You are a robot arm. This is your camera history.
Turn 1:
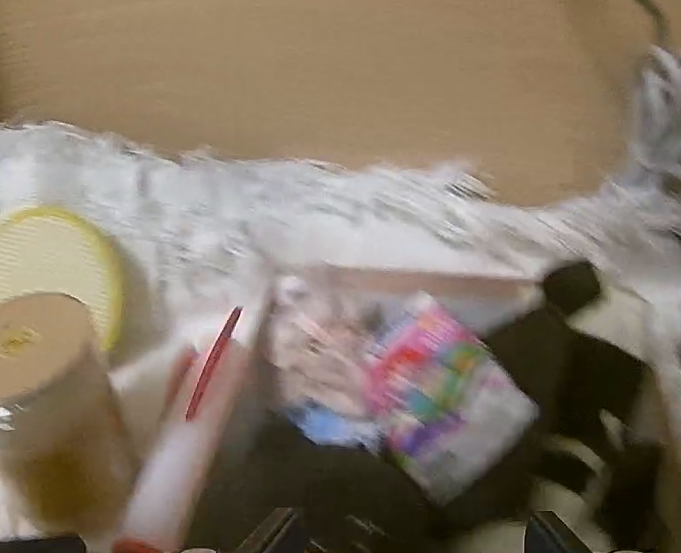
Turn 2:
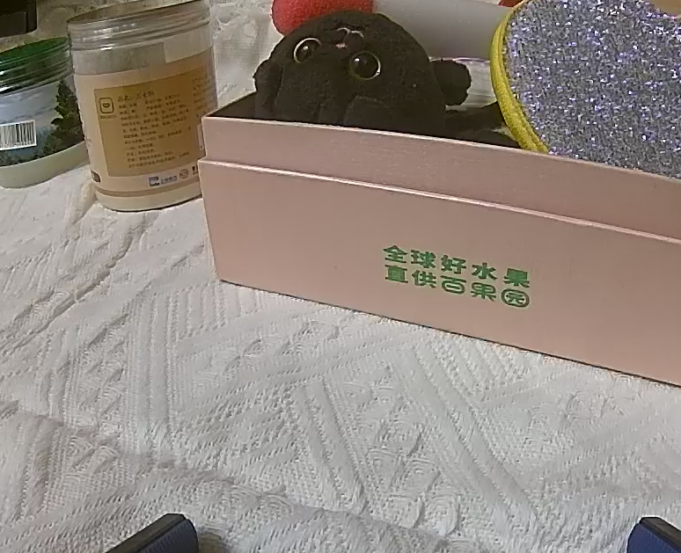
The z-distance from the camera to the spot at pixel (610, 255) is 16 cm.
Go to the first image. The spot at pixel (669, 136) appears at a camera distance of 31 cm.
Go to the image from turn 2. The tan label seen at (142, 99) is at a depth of 29 cm.
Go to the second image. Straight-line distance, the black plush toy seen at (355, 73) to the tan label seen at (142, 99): 13 cm.
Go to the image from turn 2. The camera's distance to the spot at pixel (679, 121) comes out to 18 cm.
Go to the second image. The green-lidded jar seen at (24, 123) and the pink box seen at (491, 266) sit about 30 cm from each other.
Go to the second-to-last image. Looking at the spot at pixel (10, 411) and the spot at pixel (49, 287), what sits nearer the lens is the spot at pixel (10, 411).
